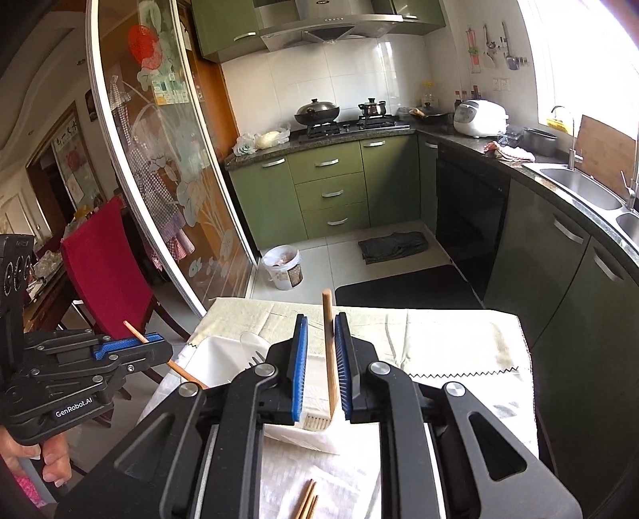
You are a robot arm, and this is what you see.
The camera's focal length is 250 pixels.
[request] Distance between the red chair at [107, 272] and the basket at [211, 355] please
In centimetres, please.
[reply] 92.9 cm
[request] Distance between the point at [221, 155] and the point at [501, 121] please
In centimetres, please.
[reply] 172.5 cm
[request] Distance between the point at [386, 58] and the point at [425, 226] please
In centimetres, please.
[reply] 144.1 cm
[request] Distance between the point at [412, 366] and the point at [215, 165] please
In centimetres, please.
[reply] 147.7 cm
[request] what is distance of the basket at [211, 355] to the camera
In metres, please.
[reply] 0.215 m
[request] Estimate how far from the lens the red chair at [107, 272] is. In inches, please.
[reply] 29.2 in
